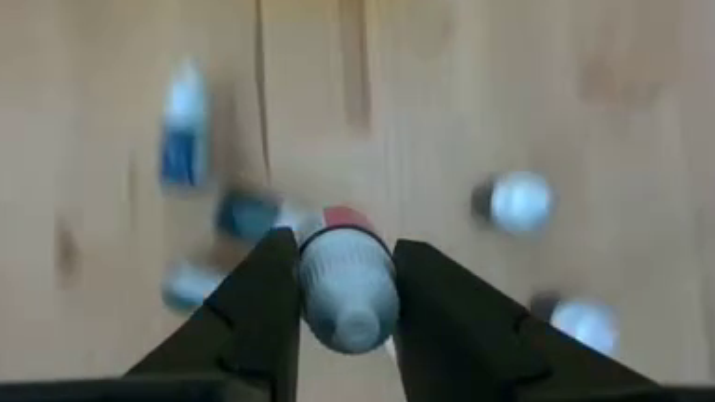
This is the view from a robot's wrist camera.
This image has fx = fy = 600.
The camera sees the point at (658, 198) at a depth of 26.2 centimeters.
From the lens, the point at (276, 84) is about 24.7 centimeters away.
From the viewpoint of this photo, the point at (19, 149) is 23.5 centimeters away.
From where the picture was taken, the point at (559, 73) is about 25.9 centimeters away.
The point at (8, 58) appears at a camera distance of 23.5 centimeters.
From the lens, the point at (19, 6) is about 23.6 centimeters away.
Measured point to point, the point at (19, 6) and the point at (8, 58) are 2.3 centimeters apart.
